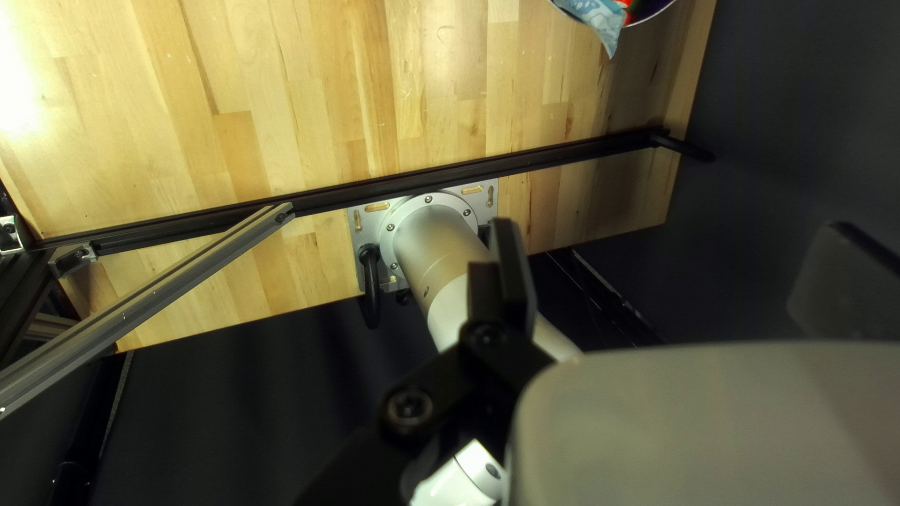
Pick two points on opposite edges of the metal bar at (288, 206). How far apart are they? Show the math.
Real span ~ 64.6 cm
Edge pixels: (91, 243), (653, 139)
Apparent span = sqrt((653 - 91)**2 + (243 - 139)**2) = 572 px
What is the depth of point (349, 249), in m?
0.596
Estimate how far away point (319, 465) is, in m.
0.678
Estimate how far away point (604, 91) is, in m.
0.601
